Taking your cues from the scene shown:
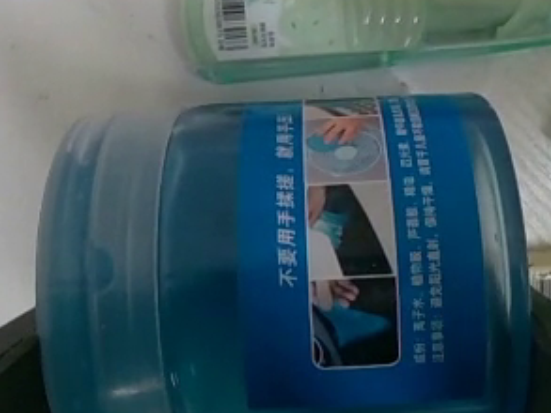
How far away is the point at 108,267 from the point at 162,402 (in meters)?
0.019

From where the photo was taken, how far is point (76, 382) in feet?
0.334

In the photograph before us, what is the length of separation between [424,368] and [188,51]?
0.092 meters

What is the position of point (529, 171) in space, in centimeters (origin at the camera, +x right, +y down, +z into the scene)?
(5.7, -0.8, 16.2)

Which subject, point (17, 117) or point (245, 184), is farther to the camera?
point (17, 117)

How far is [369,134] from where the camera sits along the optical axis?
0.351 feet

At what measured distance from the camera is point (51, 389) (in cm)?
10.3

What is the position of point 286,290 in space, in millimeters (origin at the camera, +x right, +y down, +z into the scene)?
(2, 11, 98)

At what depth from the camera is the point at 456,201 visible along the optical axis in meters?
0.100

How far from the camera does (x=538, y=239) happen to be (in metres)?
0.164

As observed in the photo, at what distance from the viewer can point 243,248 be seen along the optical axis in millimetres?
99

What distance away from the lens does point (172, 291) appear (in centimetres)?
9.9

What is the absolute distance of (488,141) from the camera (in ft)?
0.345

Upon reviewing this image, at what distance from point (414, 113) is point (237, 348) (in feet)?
0.140

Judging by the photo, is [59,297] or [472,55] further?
[472,55]

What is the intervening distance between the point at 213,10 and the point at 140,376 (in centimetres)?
7.8

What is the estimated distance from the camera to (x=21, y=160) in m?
0.167

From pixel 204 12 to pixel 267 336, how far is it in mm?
76

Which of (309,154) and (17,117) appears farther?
(17,117)

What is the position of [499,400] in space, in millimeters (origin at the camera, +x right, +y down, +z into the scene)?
(31, 27, 100)
